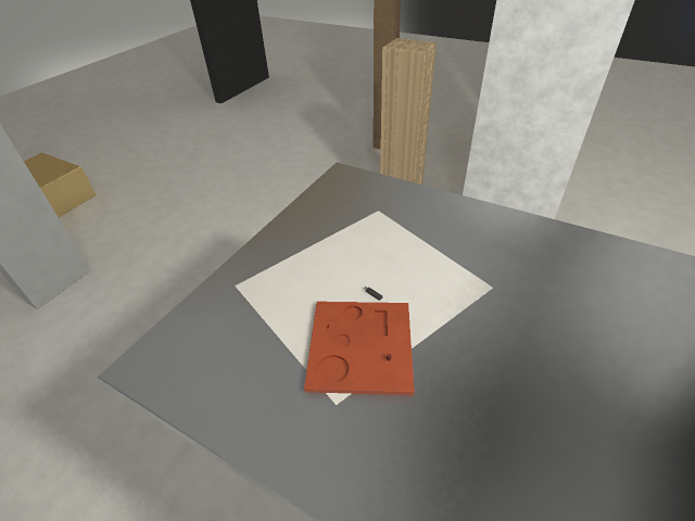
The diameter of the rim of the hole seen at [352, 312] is 33 mm.
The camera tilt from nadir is 47 deg.
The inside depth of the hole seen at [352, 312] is 7 mm.
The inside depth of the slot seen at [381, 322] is 7 mm.
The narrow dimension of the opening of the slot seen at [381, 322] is 21 mm.
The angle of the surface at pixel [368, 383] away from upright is 90 deg.
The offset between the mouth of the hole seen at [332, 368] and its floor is 6 mm.
